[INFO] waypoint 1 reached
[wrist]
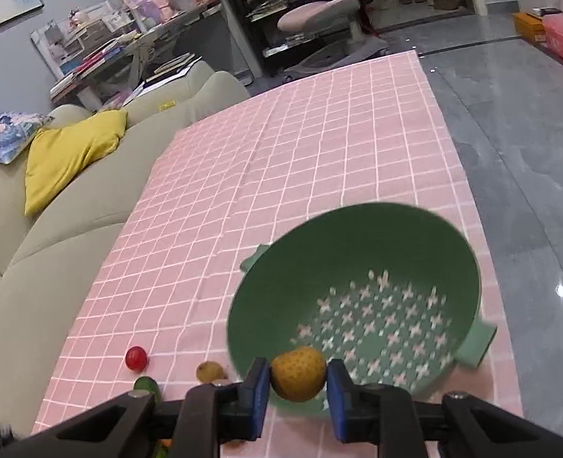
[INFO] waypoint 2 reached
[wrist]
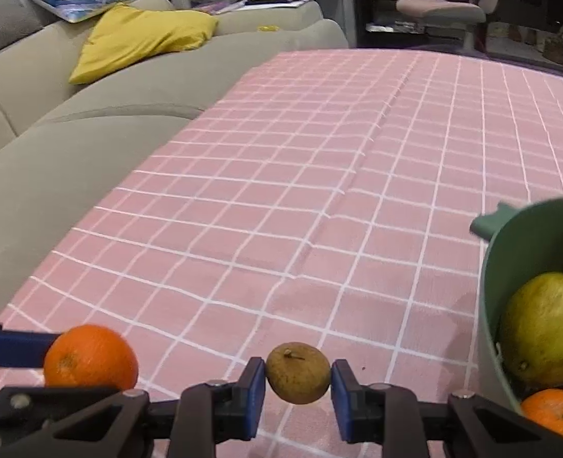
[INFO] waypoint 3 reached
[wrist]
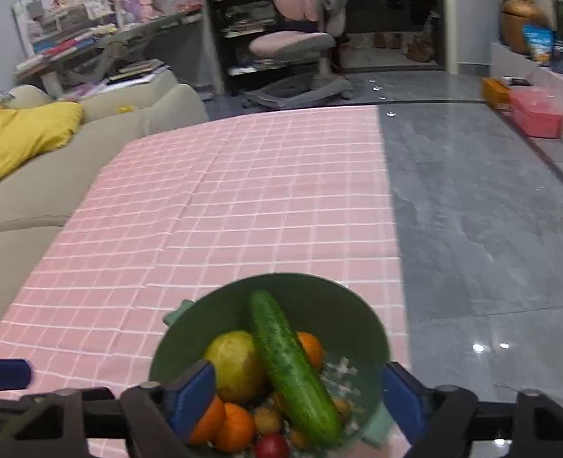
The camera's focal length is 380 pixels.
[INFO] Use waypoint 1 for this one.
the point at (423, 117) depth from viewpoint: 58.1 centimeters
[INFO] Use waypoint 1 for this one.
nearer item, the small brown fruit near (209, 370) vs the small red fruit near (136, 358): the small brown fruit
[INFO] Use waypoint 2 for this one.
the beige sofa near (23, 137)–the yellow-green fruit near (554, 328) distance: 104.5 centimeters
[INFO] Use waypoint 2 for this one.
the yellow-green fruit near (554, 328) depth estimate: 15.2 centimeters
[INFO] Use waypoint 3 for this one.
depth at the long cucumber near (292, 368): 27.9 centimeters
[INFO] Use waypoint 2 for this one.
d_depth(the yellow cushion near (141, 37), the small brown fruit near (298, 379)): 95.6 centimeters
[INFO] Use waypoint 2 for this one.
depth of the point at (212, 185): 41.3 centimeters
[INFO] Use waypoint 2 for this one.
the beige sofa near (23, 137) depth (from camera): 78.8 centimeters
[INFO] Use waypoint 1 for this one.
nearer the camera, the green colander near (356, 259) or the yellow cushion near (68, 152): the green colander
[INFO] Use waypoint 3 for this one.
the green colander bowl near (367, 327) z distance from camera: 31.2 centimeters
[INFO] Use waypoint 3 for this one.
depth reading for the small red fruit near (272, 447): 28.0 centimeters
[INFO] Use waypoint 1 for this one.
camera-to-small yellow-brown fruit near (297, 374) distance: 12.6 centimeters
